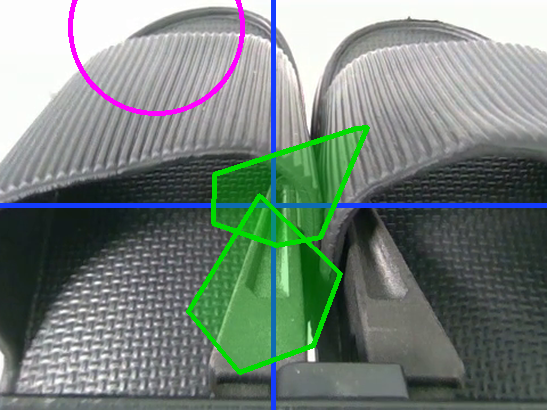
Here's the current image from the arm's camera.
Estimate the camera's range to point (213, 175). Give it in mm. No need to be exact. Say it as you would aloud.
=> One hundred sixteen millimetres.
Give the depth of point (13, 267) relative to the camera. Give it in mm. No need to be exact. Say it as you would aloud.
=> Ninety-five millimetres.
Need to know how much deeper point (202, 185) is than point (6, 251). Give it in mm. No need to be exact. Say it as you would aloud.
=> Twenty-four millimetres.
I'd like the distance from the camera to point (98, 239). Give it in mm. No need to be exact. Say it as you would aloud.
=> One hundred nine millimetres.
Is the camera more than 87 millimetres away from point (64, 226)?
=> Yep.
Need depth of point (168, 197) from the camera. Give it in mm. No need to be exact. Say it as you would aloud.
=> One hundred seventeen millimetres.
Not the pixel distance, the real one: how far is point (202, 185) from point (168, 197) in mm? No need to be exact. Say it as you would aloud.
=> Eleven millimetres.
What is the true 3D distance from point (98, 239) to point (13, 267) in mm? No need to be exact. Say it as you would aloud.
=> Twenty-one millimetres.
